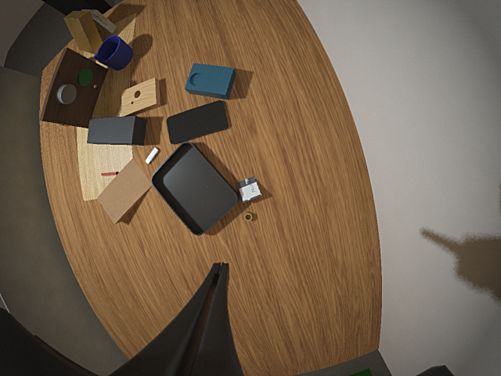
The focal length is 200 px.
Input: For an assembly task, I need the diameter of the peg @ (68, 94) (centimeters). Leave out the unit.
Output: 5
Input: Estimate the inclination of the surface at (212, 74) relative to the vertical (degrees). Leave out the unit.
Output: 90
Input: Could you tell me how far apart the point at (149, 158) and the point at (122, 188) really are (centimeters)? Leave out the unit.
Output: 12
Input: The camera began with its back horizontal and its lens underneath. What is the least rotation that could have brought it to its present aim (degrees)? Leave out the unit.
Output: 7
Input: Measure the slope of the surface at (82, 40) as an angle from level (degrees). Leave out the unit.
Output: 65
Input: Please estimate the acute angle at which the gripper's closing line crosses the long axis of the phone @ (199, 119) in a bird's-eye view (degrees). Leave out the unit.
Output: 13
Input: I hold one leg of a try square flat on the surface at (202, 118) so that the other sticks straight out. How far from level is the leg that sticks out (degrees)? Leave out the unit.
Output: 90
